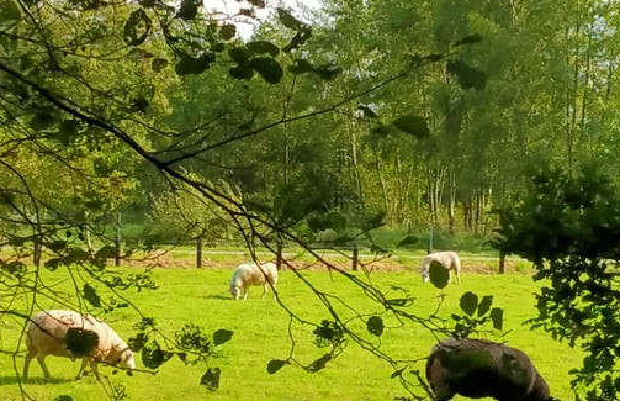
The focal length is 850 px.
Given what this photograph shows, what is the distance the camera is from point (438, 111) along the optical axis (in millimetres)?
28770

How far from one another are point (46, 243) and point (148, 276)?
203 mm

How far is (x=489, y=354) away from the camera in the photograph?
1.14 metres

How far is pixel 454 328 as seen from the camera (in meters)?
1.35

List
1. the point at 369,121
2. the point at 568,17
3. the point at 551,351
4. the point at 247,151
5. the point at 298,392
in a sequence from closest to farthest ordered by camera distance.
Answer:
the point at 369,121 < the point at 247,151 < the point at 298,392 < the point at 551,351 < the point at 568,17

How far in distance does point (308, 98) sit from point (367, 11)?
89.0 feet

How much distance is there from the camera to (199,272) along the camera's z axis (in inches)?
782

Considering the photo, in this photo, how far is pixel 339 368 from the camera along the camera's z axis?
12078 mm

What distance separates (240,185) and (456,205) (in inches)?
1278

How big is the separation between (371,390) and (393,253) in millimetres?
9731

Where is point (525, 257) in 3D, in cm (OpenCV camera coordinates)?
(77, 20, 300)

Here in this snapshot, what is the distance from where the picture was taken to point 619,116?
30400 millimetres

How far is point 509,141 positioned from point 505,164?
3.13ft

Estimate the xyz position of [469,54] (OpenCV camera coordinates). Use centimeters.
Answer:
(27, -25, 146)

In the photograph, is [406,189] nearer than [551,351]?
No

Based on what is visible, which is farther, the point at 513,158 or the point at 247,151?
the point at 513,158

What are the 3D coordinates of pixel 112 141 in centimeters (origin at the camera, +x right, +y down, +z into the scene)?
(-39, -12, 168)

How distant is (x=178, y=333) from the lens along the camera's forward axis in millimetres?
1630

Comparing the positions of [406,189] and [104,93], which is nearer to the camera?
[104,93]

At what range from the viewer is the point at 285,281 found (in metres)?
18.6

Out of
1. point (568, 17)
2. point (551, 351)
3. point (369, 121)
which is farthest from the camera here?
point (568, 17)

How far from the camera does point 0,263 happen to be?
1.56 m

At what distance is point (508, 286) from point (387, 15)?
13949 millimetres
